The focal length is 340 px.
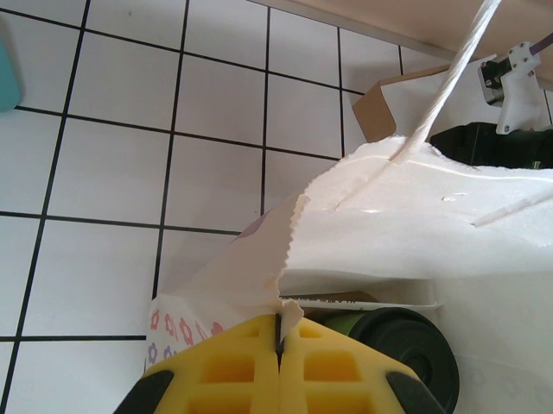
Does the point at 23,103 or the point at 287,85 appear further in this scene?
the point at 287,85

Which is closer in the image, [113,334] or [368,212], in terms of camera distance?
[368,212]

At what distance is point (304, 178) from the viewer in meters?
0.390

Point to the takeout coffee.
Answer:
(406,358)

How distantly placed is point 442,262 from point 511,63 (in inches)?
8.05

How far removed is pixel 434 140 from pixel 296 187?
0.154 metres

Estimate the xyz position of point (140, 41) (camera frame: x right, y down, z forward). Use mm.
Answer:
(-146, -181, 367)

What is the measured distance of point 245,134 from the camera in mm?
380

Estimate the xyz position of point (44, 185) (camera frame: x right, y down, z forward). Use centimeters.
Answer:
(-20.6, -2.1, 30.3)

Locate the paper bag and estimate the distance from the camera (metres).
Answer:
(389, 224), 0.170 metres

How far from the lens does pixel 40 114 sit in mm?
317

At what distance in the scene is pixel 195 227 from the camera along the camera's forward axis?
0.337 metres

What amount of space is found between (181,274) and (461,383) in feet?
0.800

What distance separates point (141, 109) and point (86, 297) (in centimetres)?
18.9

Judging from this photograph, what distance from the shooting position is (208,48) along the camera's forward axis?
1.287 feet

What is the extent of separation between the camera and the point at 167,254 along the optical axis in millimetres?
322

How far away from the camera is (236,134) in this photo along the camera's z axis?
1.234 ft

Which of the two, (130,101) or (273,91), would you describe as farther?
(273,91)

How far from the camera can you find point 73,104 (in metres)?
0.329
